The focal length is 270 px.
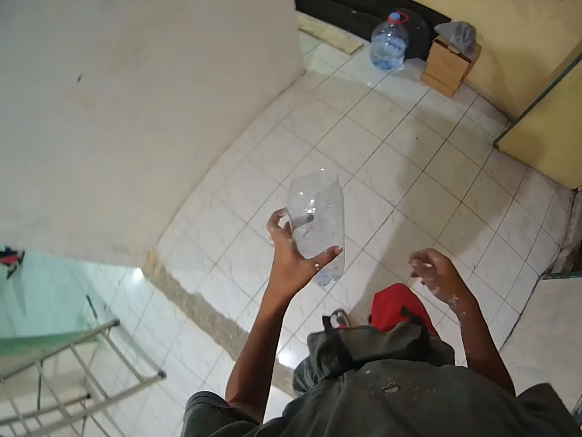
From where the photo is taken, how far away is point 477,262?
1.313 meters

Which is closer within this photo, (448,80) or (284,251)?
(284,251)

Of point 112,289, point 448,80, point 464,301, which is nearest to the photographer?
point 464,301

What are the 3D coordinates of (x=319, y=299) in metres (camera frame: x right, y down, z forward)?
(0.146, 0.437, 1.438)

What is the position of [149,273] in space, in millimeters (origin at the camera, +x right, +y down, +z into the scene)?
(-982, 352, 1669)

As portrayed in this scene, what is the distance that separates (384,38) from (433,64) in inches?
15.18

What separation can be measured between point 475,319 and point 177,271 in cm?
164.1

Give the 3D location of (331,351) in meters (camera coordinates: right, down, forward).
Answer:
(0.067, 0.245, 0.459)

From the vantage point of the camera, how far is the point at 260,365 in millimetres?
385

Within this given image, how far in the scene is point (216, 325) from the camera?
1.484m

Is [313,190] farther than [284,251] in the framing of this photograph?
No

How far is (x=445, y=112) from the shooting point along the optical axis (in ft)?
5.062

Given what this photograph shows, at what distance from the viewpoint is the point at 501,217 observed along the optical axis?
131.6 centimetres

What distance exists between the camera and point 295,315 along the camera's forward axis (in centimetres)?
145.0

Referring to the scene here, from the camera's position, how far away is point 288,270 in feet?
1.296

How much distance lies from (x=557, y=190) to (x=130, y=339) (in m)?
3.282

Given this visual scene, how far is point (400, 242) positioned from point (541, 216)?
1071 mm

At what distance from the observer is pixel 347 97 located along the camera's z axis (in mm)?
1678

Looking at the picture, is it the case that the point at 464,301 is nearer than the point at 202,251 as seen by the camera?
Yes

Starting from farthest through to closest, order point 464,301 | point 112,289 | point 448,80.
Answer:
point 112,289, point 448,80, point 464,301

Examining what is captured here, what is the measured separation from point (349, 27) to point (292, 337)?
2.293m

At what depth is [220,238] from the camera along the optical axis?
62.45 inches

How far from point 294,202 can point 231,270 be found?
4.084ft
